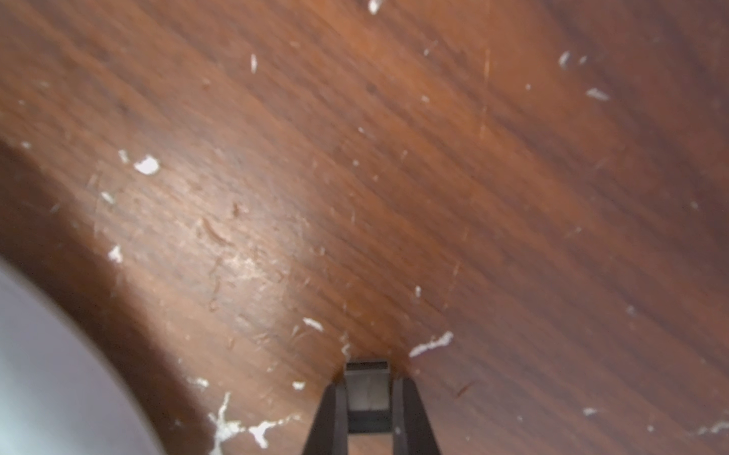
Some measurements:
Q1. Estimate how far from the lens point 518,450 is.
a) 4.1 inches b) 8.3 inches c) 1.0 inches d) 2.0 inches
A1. a

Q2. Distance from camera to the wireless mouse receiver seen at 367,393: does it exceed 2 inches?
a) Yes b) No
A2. a

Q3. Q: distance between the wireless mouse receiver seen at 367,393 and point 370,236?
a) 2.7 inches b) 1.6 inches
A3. b

